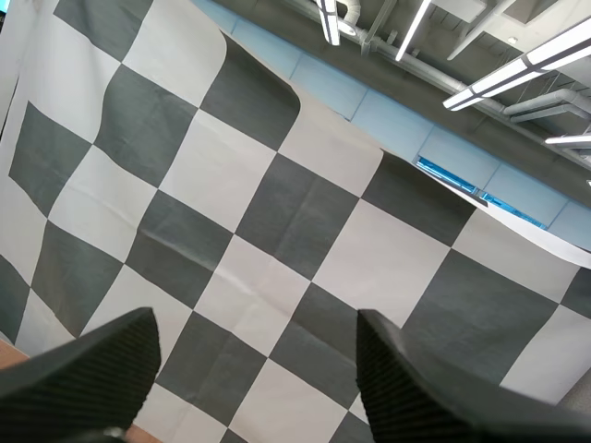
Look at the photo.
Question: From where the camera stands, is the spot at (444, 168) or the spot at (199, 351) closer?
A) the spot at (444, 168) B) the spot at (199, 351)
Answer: B

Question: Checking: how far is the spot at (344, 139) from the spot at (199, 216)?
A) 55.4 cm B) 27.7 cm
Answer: B

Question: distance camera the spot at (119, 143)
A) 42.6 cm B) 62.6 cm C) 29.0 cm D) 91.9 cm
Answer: B

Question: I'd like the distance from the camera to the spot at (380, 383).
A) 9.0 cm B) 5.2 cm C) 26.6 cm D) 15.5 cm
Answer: A

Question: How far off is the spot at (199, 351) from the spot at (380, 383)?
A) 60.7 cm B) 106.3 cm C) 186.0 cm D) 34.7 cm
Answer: A

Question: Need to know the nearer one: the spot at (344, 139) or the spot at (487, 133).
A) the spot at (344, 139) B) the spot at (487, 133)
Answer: A

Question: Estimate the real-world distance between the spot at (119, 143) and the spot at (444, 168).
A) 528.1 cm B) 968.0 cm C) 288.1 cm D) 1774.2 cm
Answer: A

